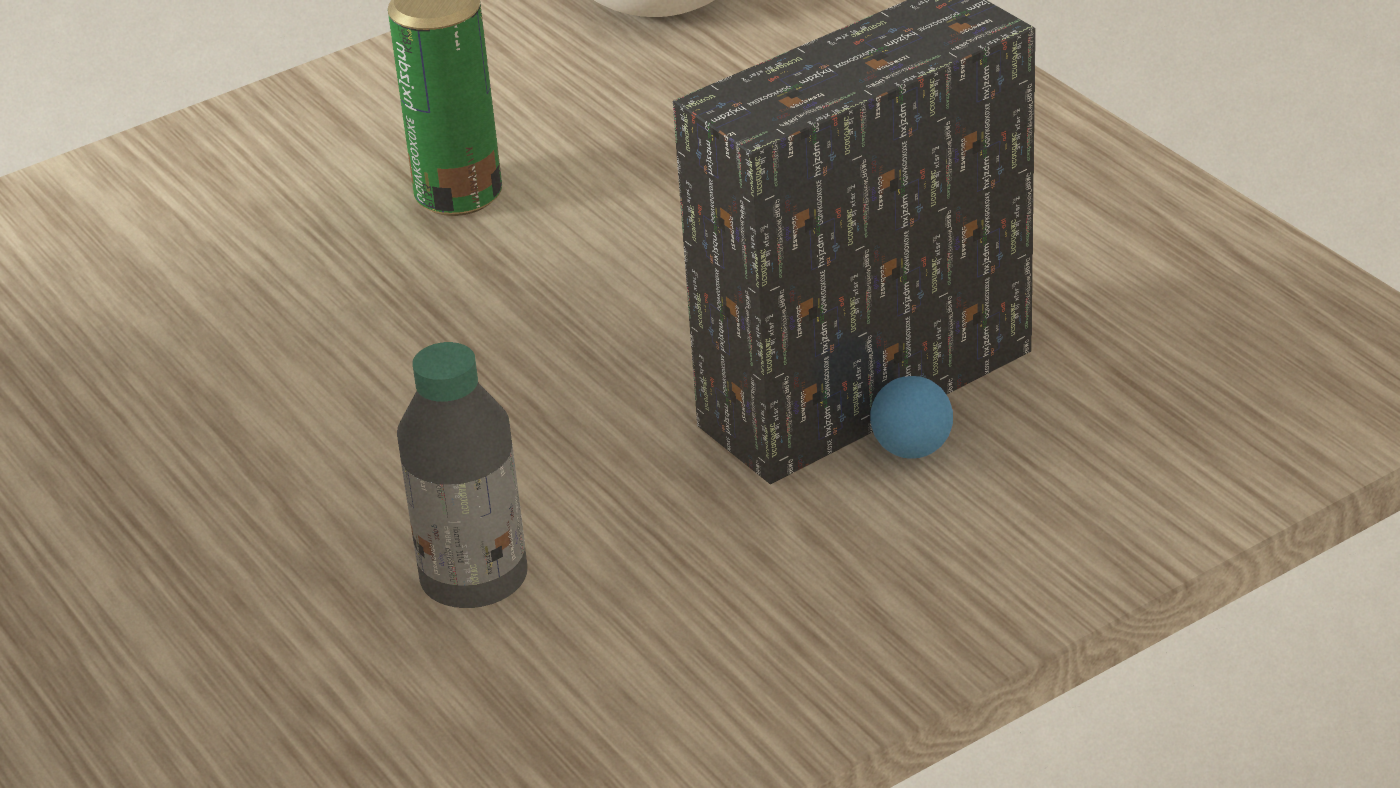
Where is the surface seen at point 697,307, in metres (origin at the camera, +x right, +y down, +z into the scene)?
(-0.001, -0.044, 1.483)

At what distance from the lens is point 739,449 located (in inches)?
59.39

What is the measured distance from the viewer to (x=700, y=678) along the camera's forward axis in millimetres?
1383

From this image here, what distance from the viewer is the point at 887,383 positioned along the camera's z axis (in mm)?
1513

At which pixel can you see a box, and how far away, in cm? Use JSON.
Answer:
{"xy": [857, 224], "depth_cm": 144.1}

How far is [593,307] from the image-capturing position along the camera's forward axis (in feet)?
5.36

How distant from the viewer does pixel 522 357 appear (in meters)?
1.60

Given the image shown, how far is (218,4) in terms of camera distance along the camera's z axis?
343.7cm

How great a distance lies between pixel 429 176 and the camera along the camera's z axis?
1.70 m

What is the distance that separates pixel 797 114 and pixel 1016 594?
25.8cm

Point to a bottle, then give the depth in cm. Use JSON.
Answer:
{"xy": [460, 483], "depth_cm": 138.6}

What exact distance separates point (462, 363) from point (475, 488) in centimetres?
6.2

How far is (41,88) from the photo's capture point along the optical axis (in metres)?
3.31

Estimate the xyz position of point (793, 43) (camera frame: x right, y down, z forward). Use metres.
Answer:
(0.060, -0.224, 1.851)

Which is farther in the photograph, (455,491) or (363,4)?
(363,4)

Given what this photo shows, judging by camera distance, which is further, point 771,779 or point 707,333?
point 707,333

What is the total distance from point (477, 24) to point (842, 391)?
1.081 feet

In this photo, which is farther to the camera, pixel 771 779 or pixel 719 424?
pixel 719 424

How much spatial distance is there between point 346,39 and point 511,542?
6.605 feet
